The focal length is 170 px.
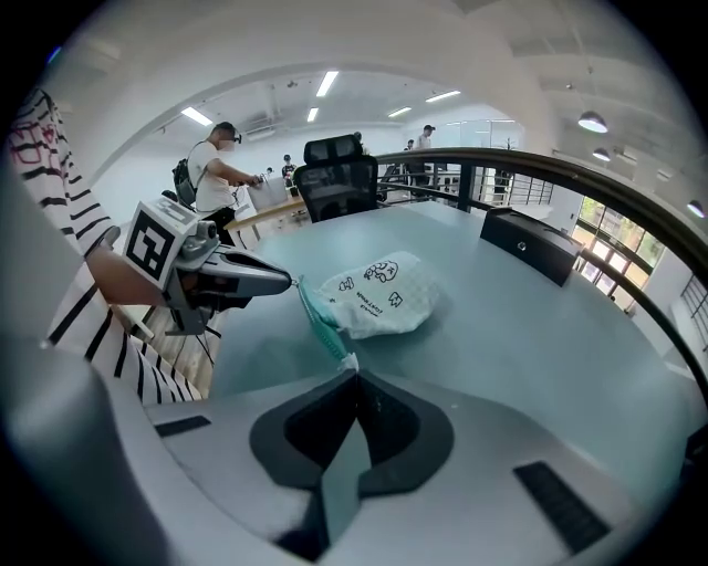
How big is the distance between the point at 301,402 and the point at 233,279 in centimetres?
15.4

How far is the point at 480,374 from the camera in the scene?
15.3 cm

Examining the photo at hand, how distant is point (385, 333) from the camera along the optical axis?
19.4cm

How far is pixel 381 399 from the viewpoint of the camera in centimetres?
7.7

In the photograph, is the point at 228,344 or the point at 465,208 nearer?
the point at 228,344

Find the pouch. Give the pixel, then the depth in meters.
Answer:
(385, 291), 0.219 meters

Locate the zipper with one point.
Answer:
[320, 322]

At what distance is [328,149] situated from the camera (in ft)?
2.75

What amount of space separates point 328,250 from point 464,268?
1.074 feet

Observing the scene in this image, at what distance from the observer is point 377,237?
46.3 centimetres

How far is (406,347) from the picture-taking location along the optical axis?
0.20 metres

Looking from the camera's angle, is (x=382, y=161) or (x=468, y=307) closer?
(x=468, y=307)

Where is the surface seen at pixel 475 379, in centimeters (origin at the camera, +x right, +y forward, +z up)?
(13.3, 15.0, -10.6)

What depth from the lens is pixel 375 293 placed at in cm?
22.2

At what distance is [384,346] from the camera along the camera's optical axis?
7.98 inches

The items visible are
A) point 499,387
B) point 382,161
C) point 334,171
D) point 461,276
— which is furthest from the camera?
point 382,161

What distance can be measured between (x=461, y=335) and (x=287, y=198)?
1703 mm

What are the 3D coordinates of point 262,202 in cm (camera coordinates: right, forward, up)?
(-86.4, 133.5, 76.3)

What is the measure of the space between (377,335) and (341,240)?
0.33 meters
